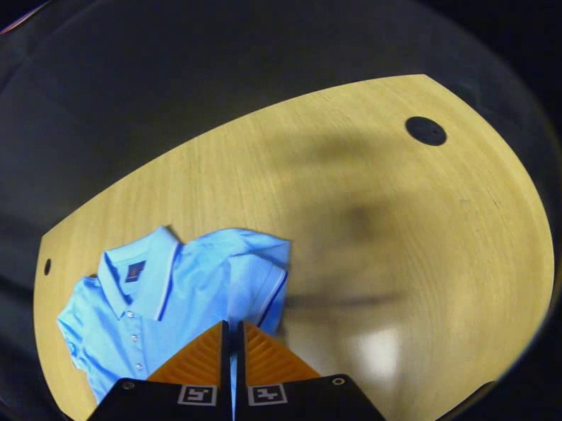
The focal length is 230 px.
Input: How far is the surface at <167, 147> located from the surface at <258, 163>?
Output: 17cm
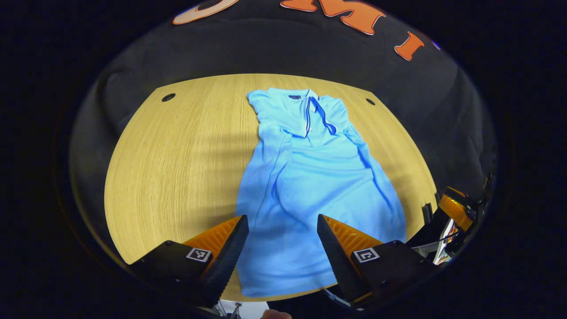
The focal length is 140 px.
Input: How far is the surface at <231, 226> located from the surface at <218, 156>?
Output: 18cm
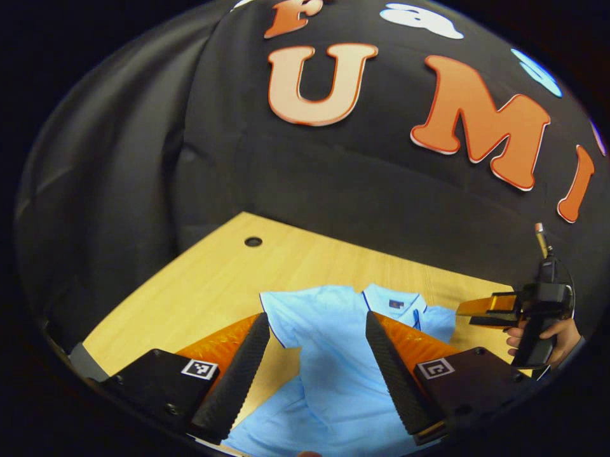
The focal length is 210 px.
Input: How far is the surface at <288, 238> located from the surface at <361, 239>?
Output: 23cm
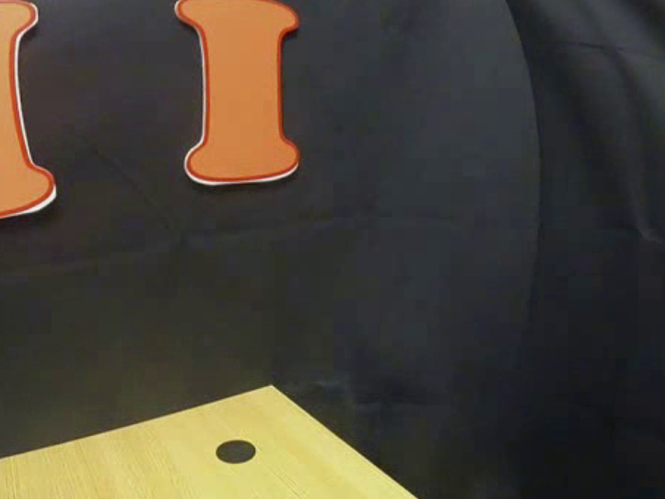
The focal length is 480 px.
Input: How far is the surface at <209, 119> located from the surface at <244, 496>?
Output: 49cm
